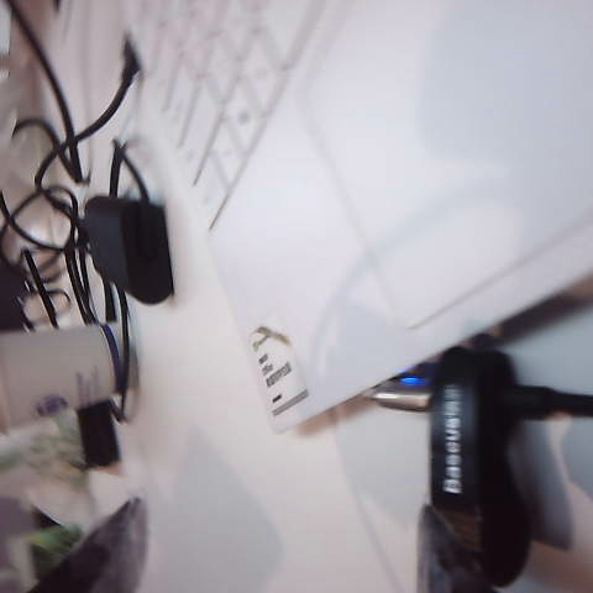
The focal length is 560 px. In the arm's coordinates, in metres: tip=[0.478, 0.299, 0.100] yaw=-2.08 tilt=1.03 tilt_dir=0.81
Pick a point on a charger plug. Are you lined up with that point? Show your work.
Charger plug: pixel (475, 470)
Where the gripper would land if lowered vertically: (454, 447)
Offset right in the picture ≈ 0.005 m
Offset up in the picture ≈ -0.002 m
Picture right, in the arm's axes = (cos(yaw), sin(yaw)) = (cos(-2.08), sin(-2.08)) = (-0.487, -0.873)
Picture up, in the arm's axes = (-sin(yaw), cos(yaw)) = (0.873, -0.487)
Move = offset right × picture right + offset up × picture up = 0.005 × (-0.487, -0.873) + (-0.002) × (0.873, -0.487) = (-0.004, -0.003) m
New position = tip + move = (0.478, 0.299) + (-0.004, -0.003) = (0.474, 0.296) m
Distance to move = √((-0.004)² + (-0.003)²) = 0.005 m
Lined up (within 0.02 m)? 0.005 < 0.02, so yes
